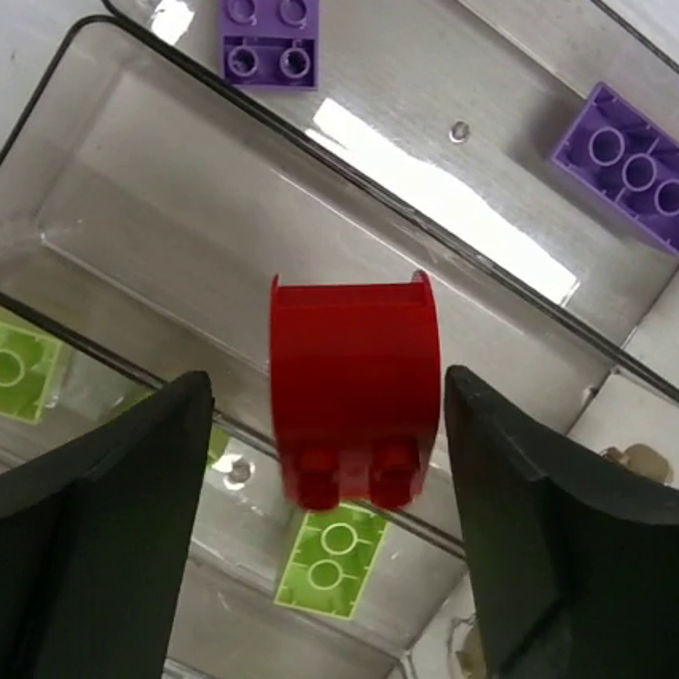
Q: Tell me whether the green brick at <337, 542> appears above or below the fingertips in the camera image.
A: below
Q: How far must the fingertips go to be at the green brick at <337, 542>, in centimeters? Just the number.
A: 11
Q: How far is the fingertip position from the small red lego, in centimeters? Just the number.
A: 1
